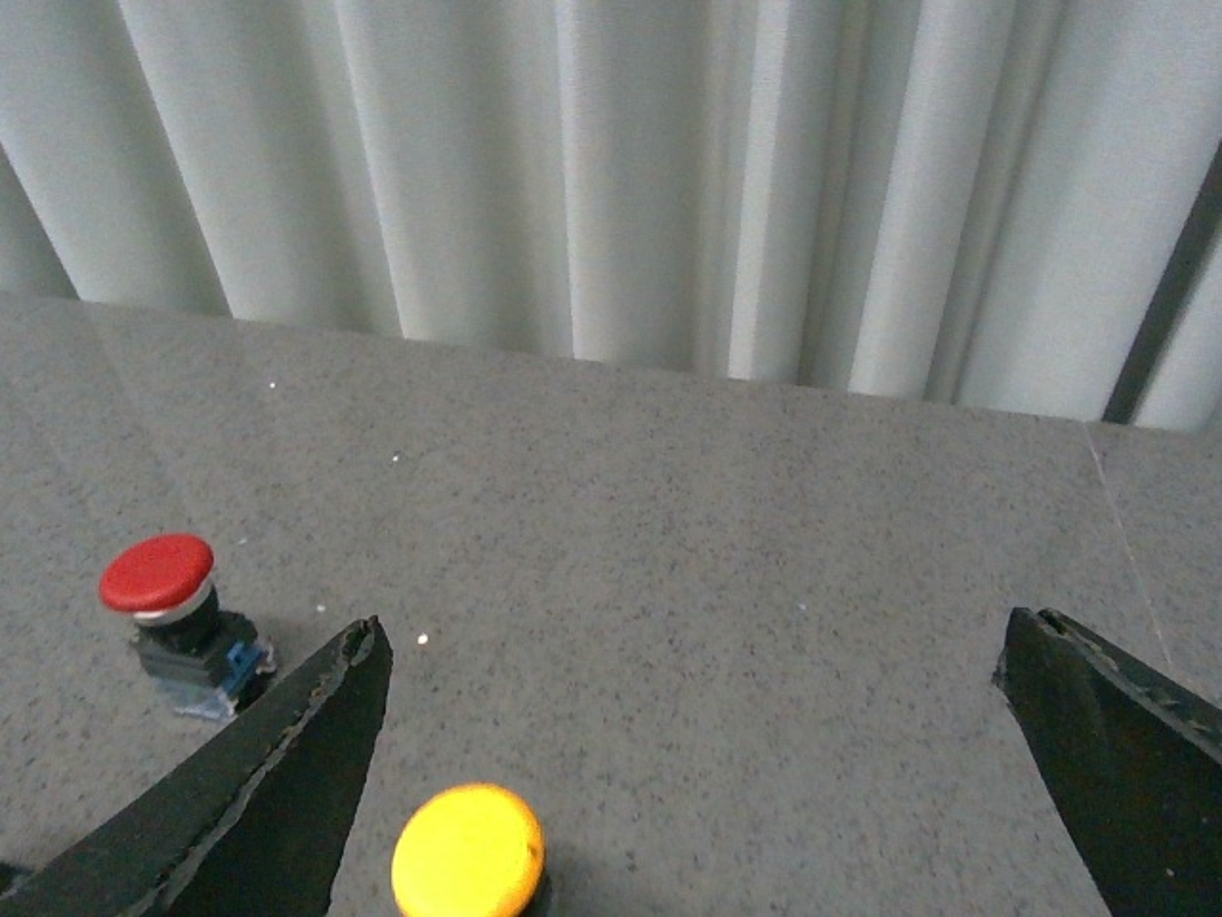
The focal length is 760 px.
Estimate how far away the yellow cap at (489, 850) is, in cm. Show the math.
Real span ~ 3.8 cm
Edge pixels: (396, 850), (543, 850)
Apparent span = 543 - 396 = 147 px
Depth = focal length * real span / apparent span = 760 * 3.8 / 147 = 19.6 cm
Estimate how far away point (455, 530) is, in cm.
41.7
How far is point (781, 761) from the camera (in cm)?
30.1
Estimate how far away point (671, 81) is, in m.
0.475
